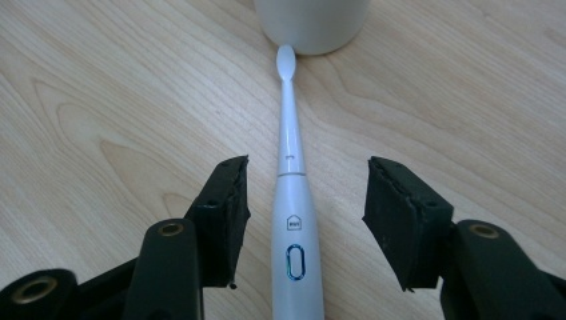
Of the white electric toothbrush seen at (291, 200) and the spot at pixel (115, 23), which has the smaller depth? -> The white electric toothbrush seen at (291, 200) is the nearer one.
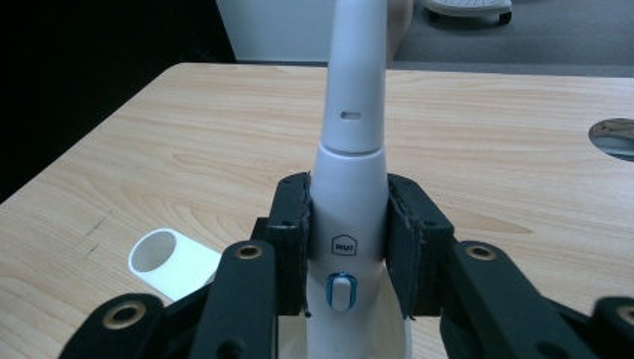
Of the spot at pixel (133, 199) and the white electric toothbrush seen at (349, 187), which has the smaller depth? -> The white electric toothbrush seen at (349, 187) is the nearer one.
